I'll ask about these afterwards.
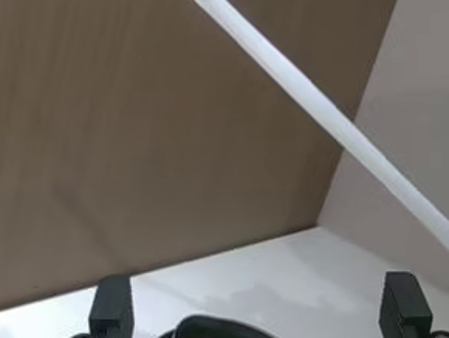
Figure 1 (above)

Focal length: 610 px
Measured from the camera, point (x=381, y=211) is 0.776 m away.
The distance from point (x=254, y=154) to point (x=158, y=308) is 0.206 m.
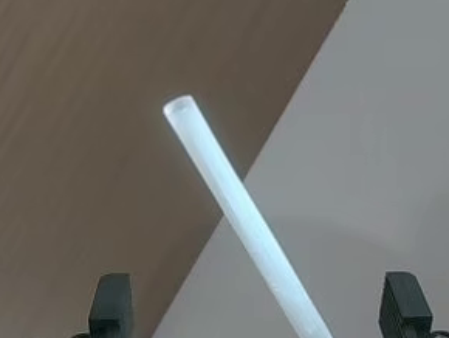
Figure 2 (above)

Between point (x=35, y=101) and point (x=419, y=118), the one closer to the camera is point (x=35, y=101).
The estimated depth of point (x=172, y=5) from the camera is 0.456 m.
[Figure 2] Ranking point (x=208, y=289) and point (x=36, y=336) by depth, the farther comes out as point (x=208, y=289).
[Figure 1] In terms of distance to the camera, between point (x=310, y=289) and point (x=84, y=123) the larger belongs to point (x=310, y=289).
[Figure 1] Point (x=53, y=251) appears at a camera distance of 0.469 m.
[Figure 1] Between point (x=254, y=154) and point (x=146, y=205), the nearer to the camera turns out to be point (x=146, y=205).
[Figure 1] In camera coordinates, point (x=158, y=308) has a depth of 0.493 m.
